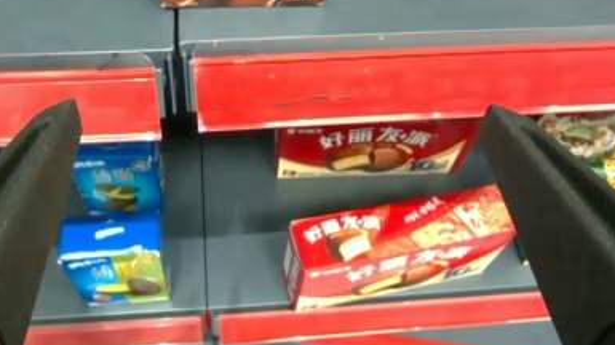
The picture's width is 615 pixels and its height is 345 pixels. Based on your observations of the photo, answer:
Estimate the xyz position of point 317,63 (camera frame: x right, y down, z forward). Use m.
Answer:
(0.005, -0.062, 0.294)

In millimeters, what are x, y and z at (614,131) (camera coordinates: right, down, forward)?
(358, -50, 657)

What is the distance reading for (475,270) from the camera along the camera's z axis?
0.67 metres

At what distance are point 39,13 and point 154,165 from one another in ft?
1.01

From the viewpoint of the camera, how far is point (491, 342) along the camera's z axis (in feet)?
2.77

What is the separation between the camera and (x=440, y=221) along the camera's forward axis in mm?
610

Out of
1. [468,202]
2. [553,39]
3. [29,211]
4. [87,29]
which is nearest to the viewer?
[29,211]

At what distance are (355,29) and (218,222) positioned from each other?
0.43 meters

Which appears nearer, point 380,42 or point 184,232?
point 380,42

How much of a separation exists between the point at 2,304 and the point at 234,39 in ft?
0.74

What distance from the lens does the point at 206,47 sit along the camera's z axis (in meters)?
0.28

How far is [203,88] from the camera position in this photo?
284 millimetres

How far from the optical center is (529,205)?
112 mm

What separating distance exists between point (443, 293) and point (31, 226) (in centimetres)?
63.1

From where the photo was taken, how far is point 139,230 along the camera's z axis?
1.719ft

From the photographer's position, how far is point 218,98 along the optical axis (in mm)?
291

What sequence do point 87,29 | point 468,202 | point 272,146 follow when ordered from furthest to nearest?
point 272,146 → point 468,202 → point 87,29

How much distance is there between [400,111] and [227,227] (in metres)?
0.40

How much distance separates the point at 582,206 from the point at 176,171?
0.65 m

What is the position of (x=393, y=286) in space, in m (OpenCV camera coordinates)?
(0.099, 0.133, 0.643)

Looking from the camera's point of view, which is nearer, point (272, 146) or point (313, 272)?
point (313, 272)

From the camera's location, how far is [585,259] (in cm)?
9.5

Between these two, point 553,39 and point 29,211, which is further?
point 553,39
